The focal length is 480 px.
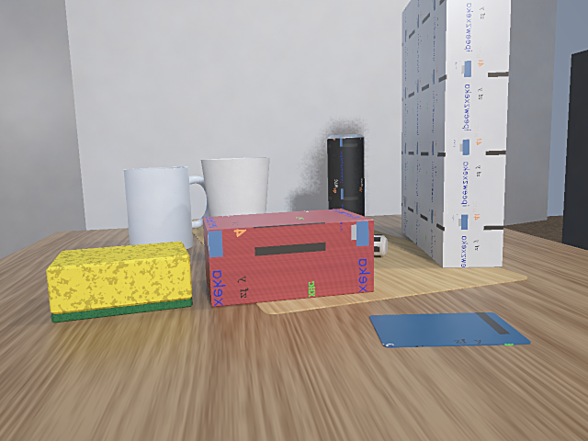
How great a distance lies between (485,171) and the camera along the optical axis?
1.465 feet

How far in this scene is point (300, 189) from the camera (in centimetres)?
100.7

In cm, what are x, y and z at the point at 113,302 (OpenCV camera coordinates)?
(-13.2, 6.0, 34.9)

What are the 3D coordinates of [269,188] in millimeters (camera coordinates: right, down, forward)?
(-51, -66, 997)

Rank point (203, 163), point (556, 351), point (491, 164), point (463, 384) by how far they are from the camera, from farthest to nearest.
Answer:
point (203, 163) > point (491, 164) > point (556, 351) > point (463, 384)

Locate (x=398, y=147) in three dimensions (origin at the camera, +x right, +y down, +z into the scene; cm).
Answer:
(21.9, -15.4, 102.4)

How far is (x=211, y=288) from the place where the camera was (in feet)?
1.18

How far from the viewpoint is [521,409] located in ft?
0.71

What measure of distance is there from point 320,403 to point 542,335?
0.517 ft

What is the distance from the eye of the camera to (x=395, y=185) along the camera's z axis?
1.03 m

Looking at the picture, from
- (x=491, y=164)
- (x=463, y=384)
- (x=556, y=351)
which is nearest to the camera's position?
(x=463, y=384)

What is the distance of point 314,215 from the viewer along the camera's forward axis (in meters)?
0.41

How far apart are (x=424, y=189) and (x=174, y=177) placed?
284 millimetres

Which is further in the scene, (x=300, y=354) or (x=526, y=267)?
(x=526, y=267)

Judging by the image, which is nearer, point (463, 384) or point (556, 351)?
point (463, 384)

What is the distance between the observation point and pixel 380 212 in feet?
3.41

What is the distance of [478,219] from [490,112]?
0.316 ft

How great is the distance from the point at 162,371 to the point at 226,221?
0.514 ft

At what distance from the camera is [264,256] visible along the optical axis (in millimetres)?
366

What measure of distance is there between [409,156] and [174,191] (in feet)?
0.94

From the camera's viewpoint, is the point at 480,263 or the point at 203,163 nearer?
the point at 480,263

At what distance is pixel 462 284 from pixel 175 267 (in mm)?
234

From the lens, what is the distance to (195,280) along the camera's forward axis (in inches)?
17.45
